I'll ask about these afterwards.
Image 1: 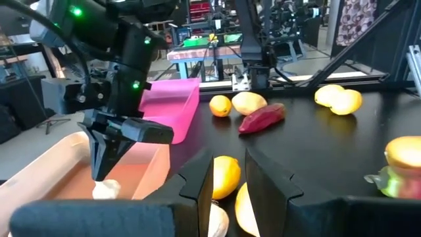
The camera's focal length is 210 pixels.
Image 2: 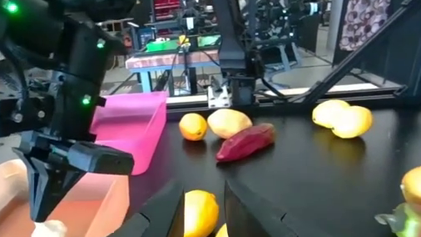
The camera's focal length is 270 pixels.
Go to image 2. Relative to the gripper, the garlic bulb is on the left.
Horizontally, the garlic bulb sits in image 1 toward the left.
